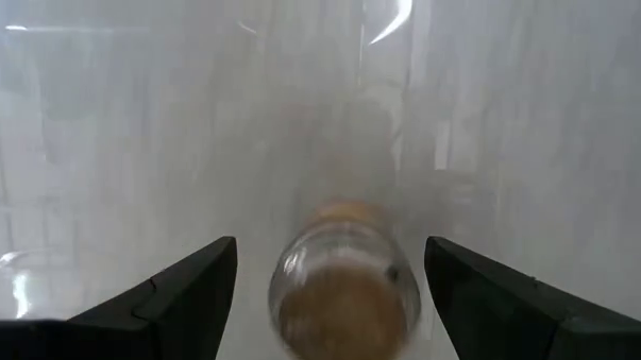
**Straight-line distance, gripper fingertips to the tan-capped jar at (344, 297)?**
2.6 cm

